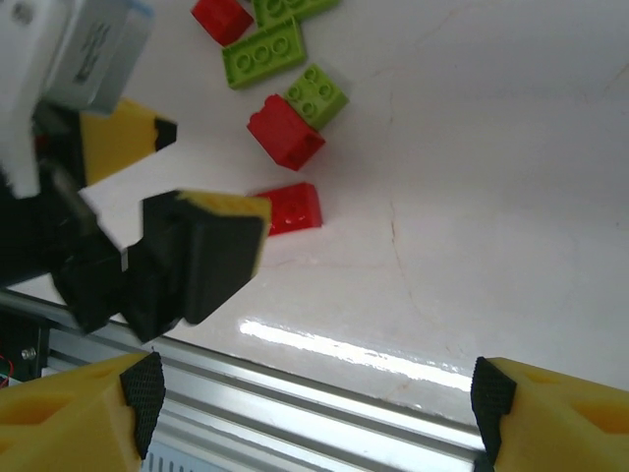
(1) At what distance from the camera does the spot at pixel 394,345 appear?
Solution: Roughly 26.5cm from the viewpoint.
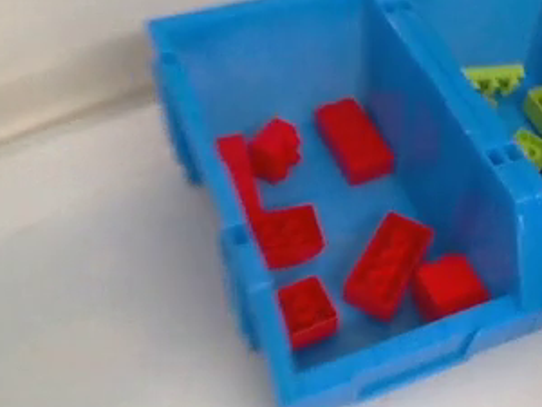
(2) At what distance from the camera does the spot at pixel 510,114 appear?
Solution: Roughly 52.8cm from the viewpoint.
